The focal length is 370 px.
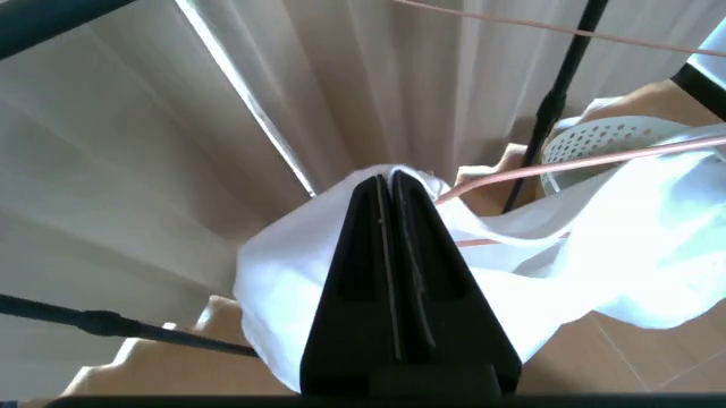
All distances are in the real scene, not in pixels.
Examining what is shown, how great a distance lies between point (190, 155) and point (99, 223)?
24.6 centimetres

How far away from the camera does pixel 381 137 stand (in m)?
0.889

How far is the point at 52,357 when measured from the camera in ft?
3.746

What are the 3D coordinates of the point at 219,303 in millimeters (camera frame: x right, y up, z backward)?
(-507, -367, -1355)

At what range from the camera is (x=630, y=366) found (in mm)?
1042

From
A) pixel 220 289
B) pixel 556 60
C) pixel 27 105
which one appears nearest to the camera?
pixel 27 105

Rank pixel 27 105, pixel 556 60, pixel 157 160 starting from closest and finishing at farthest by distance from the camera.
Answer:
pixel 27 105 → pixel 157 160 → pixel 556 60

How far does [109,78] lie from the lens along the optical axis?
519mm

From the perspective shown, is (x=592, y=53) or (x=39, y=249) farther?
(x=592, y=53)

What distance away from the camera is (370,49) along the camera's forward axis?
673mm

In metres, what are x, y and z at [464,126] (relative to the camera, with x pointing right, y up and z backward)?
(0.300, 0.217, -1.048)

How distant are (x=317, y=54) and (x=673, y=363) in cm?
124.5

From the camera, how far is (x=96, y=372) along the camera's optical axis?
1.335 metres

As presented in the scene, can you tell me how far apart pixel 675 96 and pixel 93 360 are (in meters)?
2.312

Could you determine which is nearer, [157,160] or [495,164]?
[157,160]

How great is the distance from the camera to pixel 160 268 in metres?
0.980

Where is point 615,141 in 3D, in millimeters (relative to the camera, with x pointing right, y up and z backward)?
(791, 190, -1133)

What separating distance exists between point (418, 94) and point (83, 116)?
2.089 feet

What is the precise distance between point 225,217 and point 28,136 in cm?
43.3

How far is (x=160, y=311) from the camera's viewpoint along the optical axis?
1.165 meters

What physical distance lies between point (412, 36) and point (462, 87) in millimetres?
220

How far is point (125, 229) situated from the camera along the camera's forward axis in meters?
0.796
